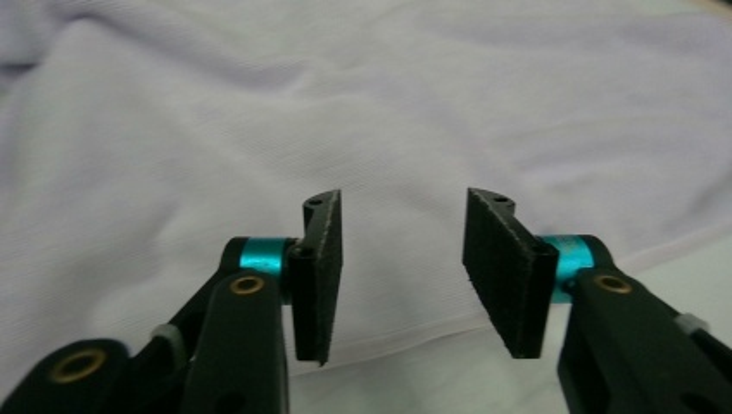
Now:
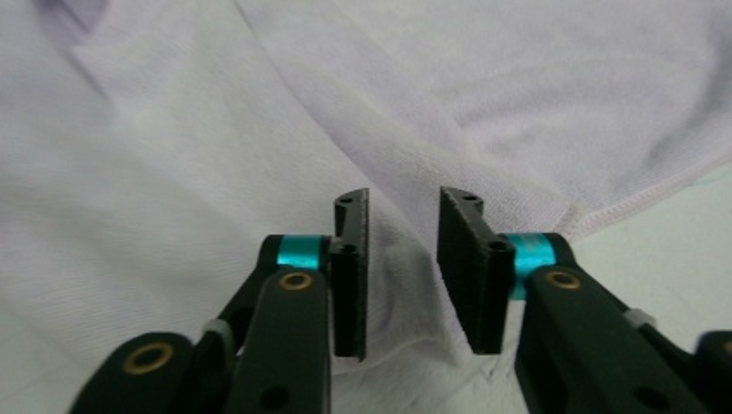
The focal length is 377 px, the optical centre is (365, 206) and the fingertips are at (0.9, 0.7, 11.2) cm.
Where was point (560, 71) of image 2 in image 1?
[611, 125]
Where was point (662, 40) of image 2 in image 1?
[701, 102]
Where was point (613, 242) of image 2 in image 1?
[665, 279]
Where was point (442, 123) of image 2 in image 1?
[503, 166]
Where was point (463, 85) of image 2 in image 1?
[522, 134]
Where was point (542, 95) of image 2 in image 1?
[595, 146]
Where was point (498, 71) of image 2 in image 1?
[554, 123]
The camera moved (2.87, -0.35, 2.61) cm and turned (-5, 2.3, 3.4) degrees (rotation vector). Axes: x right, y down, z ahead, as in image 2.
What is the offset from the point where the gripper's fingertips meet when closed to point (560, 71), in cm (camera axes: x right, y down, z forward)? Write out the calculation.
Match in image 1: (611, 125)
Lens distortion: small
Without the rotation = (611, 125) rotated by (5, -2.3, -3.4) degrees = (589, 78)
Parallax in x = 589 - 560 = 29 px
Pixels from centre = 589 - 365 = 224 px
Depth = (focal length · move right - pixels from centre · move ahead) / parallax = (377 · 2.87 - 224 · 2.61) / 29 = (1081.99 - 584.64) / 29 = 497.35 / 29 = 17.2 cm
Right of the camera = (x - centre x) · depth / focal length = (560 - 365) · 17.2 / 377 = 8.9 cm
Down from the camera = (y - centre y) · depth / focal length = (71 - 206) · 17.2 / 377 = -6.2 cm
From the fingertips = (right, down, depth) - fingertips = (8.9, -6.2, 17.2) - (0.9, 0.7, 11.2) = (8.0, -6.9, 6.0) cm
Between the fingers? no
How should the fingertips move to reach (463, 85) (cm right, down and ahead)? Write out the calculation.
Match in image 1: (522, 134)
Lens distortion: small
Without the rotation = (522, 134) rotated by (5, -2.3, -3.4) degrees = (502, 92)
Parallax in x = 502 - 463 = 39 px
Pixels from centre = 502 - 365 = 137 px
Depth = (focal length · move right - pixels from centre · move ahead) / parallax = (377 · 2.87 - 137 · 2.61) / 39 = (1081.99 - 357.57) / 39 = 724.42 / 39 = 18.6 cm
Right of the camera = (x - centre x) · depth / focal length = (463 - 365) · 18.6 / 377 = 4.8 cm
Down from the camera = (y - centre y) · depth / focal length = (85 - 206) · 18.6 / 377 = -6.0 cm
From the fingertips = (right, down, depth) - fingertips = (4.8, -6.0, 18.6) - (0.9, 0.7, 11.2) = (3.9, -6.7, 7.4) cm
Between the fingers? no
